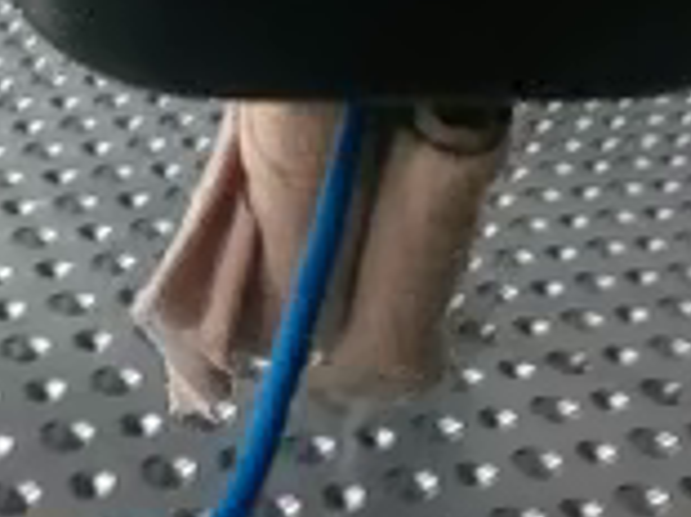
pixel column 82, row 309 depth value = 28.4 cm
pixel column 626, row 171 distance from lens = 39.1 cm
depth reading for pixel column 653, row 225 = 36.3 cm
z offset pixel column 577, row 198 from pixel column 78, row 332 = 9.9 cm
pixel column 532, row 501 depth from viewpoint = 25.1 cm
depth to pixel column 604, row 425 = 27.6 cm
